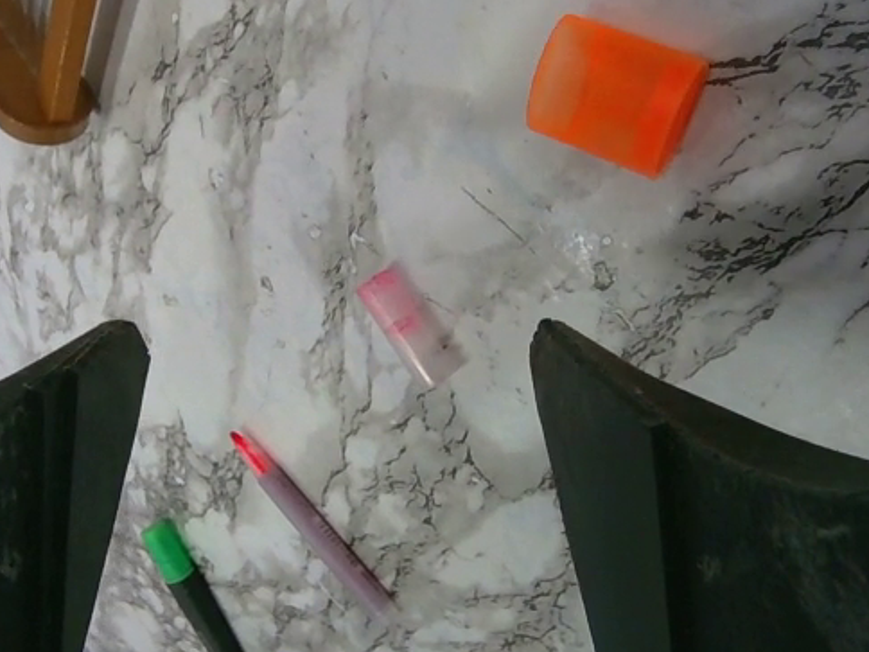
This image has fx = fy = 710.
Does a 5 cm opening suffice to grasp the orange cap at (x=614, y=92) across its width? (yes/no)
Yes.
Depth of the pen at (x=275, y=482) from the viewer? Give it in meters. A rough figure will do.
0.31 m.
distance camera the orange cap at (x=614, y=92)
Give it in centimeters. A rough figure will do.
Around 14 cm.
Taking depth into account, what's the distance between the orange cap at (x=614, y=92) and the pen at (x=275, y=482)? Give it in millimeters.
The distance is about 233 mm.
